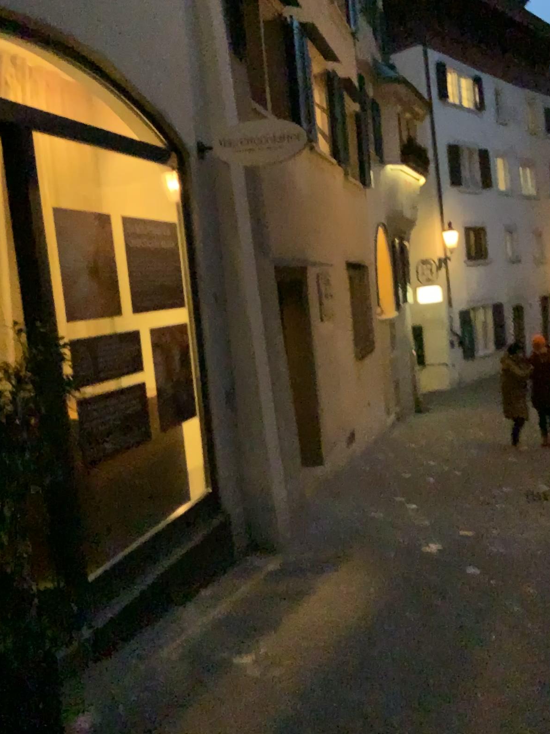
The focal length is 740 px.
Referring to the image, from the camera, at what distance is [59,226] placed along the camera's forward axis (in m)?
3.43

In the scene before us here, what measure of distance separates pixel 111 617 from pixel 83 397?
1.03 m

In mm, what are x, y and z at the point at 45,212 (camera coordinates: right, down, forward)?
(-1036, -697, 3364)

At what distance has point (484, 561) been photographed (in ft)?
15.3

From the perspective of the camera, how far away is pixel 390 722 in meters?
2.73

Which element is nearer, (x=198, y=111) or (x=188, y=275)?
(x=188, y=275)

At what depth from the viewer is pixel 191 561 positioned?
4.42m

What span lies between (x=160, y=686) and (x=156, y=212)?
2.73 metres

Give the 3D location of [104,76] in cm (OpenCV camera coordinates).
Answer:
(-87, -148, 376)

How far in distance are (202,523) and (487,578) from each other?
1732mm

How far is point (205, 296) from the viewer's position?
475 centimetres

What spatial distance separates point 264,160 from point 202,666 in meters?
2.93

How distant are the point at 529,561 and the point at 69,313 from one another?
316cm

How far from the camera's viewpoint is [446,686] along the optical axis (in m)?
3.00

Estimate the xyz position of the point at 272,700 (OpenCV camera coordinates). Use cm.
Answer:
(-1, 129, 291)

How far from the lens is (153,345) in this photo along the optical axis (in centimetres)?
414

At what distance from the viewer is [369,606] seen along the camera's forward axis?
392cm

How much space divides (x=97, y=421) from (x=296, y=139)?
7.48 feet

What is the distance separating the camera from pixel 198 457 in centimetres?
462
